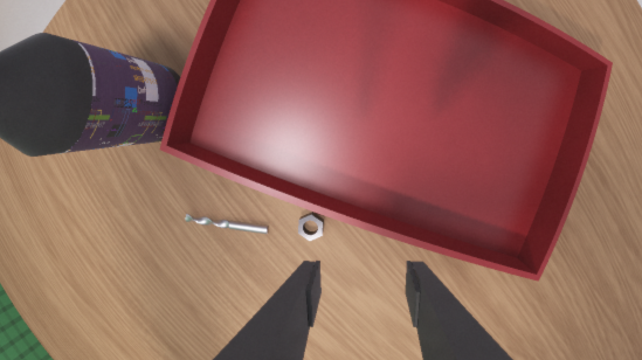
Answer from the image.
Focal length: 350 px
**What lateral correction lines the TCP up with the nut?**
Left 4.7 centimetres

**How far is the tray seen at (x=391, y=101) laterally from where the fingertips are?**
Right 2.2 centimetres

**Determine the left-right offset of the bottle from the fingertips.**
Left 14.8 centimetres

**How far should you strafe to line up with the drill bit?**
Left 11.0 centimetres

**In the gripper's frame of reference, is the tray up or down from the jaws' axis, and how much?**
Up 8.2 centimetres

**What distance along the pointing axis separates the jaws from the drill bit?**
About 12.4 centimetres

